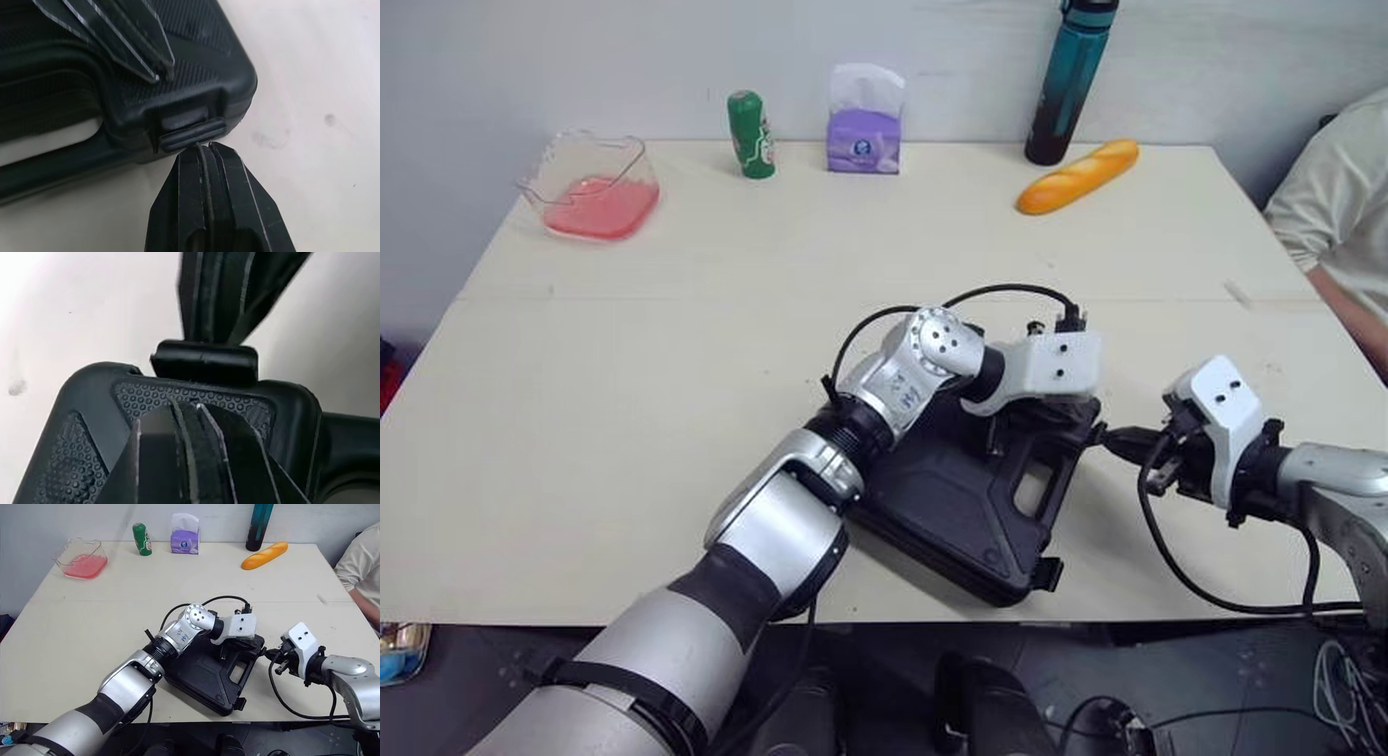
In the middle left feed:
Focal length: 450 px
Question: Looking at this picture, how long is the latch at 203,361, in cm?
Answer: 2.7 cm

